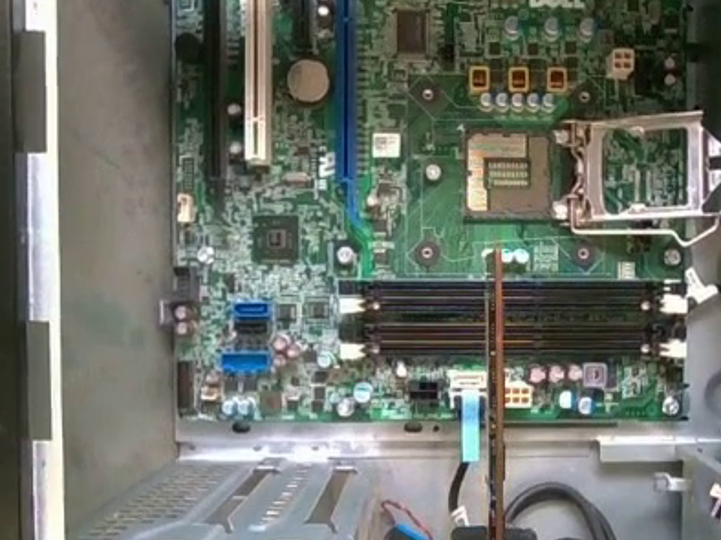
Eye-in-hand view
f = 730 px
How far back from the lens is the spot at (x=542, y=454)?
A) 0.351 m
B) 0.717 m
A) 0.351 m
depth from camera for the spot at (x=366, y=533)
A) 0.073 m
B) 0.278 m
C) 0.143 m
B) 0.278 m
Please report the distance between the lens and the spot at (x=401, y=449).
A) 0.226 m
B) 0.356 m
B) 0.356 m
